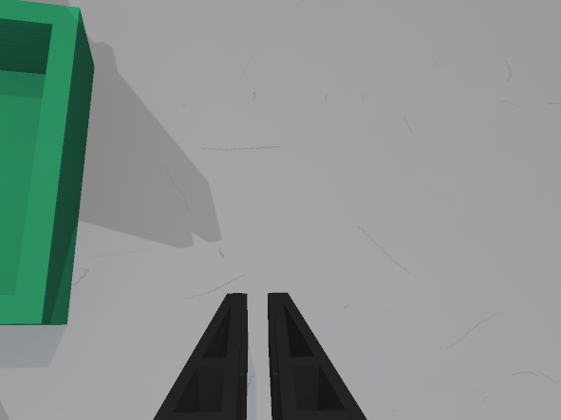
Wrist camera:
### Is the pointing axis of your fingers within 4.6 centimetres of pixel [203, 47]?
No.

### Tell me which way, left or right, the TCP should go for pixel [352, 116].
Right.

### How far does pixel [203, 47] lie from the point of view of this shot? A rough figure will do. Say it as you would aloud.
Eighteen centimetres.

